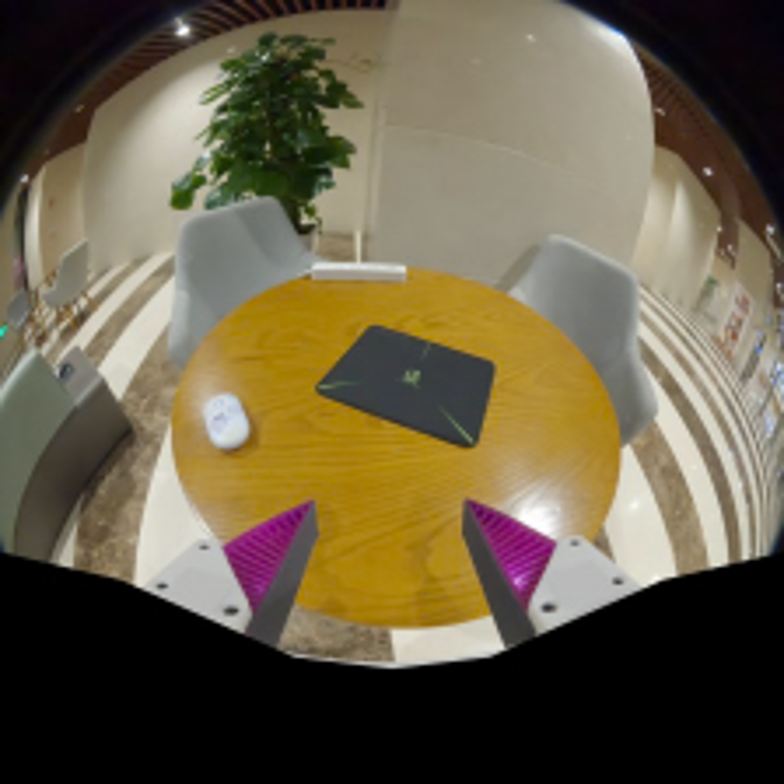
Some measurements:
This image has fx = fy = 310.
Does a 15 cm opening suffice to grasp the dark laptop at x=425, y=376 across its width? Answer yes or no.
No.

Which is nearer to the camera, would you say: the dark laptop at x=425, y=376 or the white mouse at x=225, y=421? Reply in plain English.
The dark laptop at x=425, y=376 and the white mouse at x=225, y=421 differ in depth, and the closer of them is the white mouse.

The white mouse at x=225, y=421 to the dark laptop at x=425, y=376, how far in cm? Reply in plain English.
From the white mouse at x=225, y=421 to the dark laptop at x=425, y=376 it is 30.7 cm.

